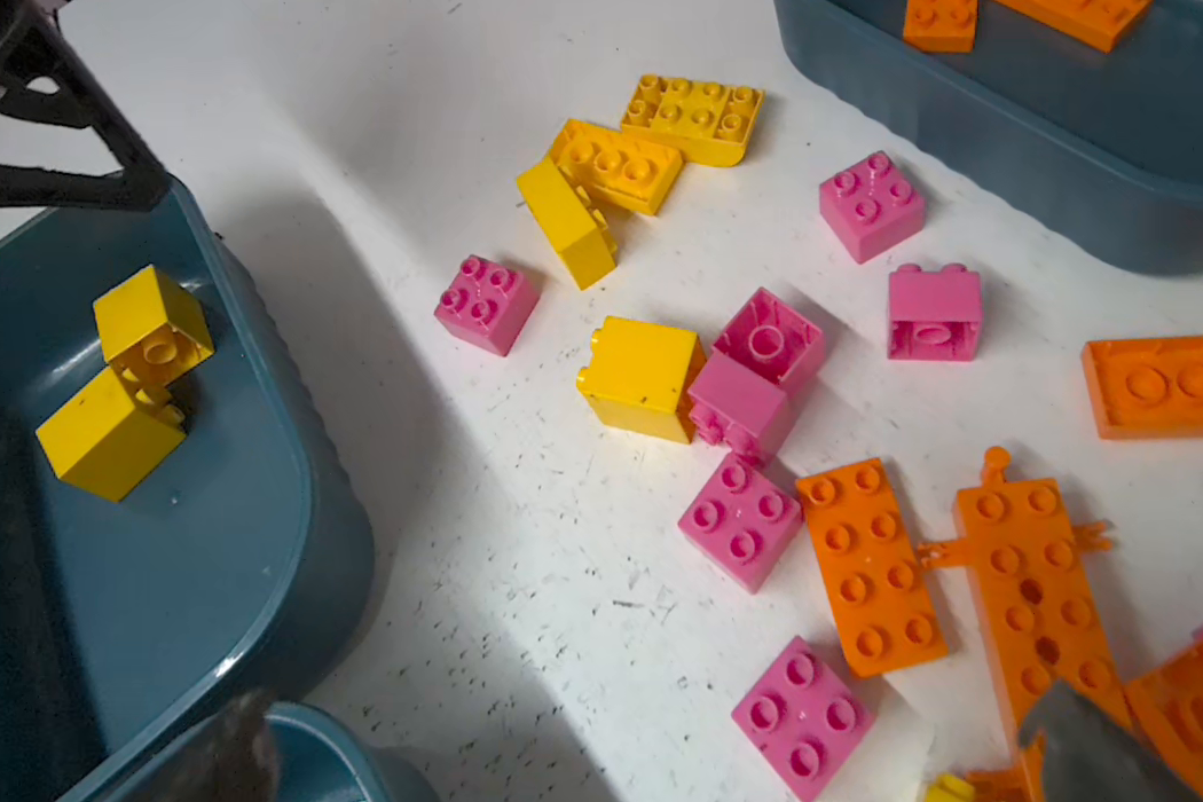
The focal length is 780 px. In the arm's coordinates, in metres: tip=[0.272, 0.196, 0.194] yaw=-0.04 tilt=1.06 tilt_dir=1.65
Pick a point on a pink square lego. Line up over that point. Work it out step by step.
Pink square lego: at (796, 717)
Spot straight below the gripper: (774, 789)
Offset right in the image ≈ 0.010 m
Offset up in the image ≈ 0.016 m
Image right, in the arm's axes = (cos(yaw), sin(yaw)) = (cos(-0.04), sin(-0.04)) = (0.999, -0.040)
Image up, in the arm's axes = (-sin(yaw), cos(yaw)) = (0.040, 0.999)
Move = offset right × image right + offset up × image up = 0.010 × (0.999, -0.040) + 0.016 × (0.040, 0.999) = (0.011, 0.016) m
Target = tip + move = (0.272, 0.196) + (0.011, 0.016) = (0.283, 0.212) m
Distance to move = √(0.011² + 0.016²) = 0.019 m
Lined up before the move (within 0.02 m)? 0.019 < 0.02, so yes
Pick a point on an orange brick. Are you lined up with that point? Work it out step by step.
Orange brick: at (858, 531)
Spot straight below the gripper: (774, 789)
Offset right in the image ≈ 0.036 m
Offset up in the image ≈ 0.071 m
Image right, in the arm's axes = (cos(yaw), sin(yaw)) = (cos(-0.04), sin(-0.04)) = (0.999, -0.040)
Image up, in the arm's axes = (-sin(yaw), cos(yaw)) = (0.040, 0.999)
Move = offset right × image right + offset up × image up = 0.036 × (0.999, -0.040) + 0.071 × (0.040, 0.999) = (0.039, 0.069) m
Target = tip + move = (0.272, 0.196) + (0.039, 0.069) = (0.311, 0.265) m
Distance to move = √(0.039² + 0.069²) = 0.079 m
Lined up (within 0.02 m)? 0.079 ≥ 0.02, so no
